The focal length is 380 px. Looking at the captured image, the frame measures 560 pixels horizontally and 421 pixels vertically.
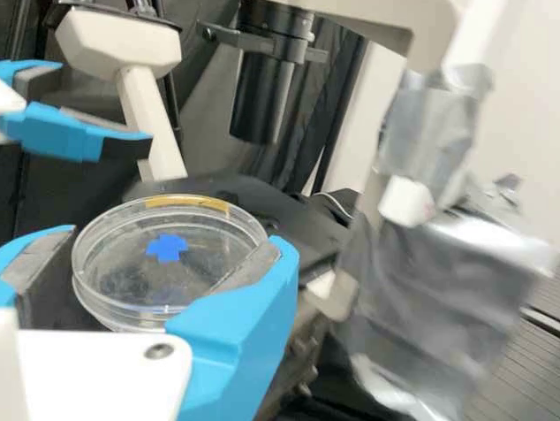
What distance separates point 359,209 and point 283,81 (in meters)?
0.130

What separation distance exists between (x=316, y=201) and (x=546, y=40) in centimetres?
60.4

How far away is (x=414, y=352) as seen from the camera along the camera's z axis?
0.247 m

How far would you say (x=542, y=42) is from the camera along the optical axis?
0.835m

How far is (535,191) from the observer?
890 mm

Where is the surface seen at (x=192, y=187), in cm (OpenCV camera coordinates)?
(-9.4, -2.4, 41.6)

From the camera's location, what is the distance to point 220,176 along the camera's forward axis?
0.464 metres

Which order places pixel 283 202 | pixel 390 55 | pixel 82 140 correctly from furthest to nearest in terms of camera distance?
pixel 390 55
pixel 283 202
pixel 82 140

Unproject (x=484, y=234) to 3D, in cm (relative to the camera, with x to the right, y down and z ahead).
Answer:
(11.5, 1.4, 21.8)

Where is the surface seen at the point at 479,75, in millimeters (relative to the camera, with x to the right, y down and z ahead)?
(110, -75, 215)

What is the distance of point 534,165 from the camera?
0.882 metres

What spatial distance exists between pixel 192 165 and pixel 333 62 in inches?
19.42

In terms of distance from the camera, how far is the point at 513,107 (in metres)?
0.889

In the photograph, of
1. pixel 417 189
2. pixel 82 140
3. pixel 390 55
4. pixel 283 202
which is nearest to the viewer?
pixel 417 189

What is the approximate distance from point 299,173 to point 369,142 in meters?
0.271

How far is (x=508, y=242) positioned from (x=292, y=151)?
1.096 metres

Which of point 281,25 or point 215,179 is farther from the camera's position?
point 215,179

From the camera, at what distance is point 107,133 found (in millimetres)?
332

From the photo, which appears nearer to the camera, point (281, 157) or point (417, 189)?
point (417, 189)

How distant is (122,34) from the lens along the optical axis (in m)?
0.433

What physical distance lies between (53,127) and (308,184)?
1.009 meters

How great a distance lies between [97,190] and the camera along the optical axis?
103.3cm
